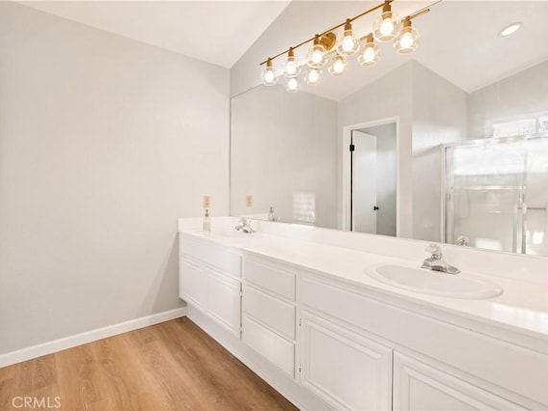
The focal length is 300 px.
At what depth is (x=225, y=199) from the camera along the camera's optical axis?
2985mm

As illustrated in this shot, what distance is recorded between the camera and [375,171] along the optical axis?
1.77 metres

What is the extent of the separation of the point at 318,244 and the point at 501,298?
1110mm

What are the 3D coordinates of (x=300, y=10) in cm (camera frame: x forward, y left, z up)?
(224, -20, 147)

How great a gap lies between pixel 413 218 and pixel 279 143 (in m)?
1.31

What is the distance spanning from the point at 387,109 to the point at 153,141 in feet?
6.07

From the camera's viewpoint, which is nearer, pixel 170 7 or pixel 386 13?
pixel 386 13

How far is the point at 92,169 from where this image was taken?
7.24 feet

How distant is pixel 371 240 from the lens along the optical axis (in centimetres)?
178

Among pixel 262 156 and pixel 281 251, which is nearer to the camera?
pixel 281 251

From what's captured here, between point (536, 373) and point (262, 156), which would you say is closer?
point (536, 373)

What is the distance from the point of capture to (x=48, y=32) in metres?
2.00

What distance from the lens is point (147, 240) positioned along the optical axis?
250cm

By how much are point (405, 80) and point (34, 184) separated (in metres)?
2.45

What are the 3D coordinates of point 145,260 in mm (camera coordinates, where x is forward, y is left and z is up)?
(2495, 1109, -477)

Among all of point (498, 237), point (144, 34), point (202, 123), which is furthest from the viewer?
point (202, 123)

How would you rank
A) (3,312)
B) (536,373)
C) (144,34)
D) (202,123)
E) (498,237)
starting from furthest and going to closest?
(202,123) > (144,34) > (3,312) > (498,237) > (536,373)

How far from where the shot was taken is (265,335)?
5.59ft

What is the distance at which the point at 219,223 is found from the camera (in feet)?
9.53

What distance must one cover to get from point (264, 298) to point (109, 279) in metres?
1.41

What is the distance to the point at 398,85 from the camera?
167cm

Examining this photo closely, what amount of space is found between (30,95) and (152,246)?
4.55 feet

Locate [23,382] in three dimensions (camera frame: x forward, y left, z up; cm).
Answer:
(175, 153, -108)
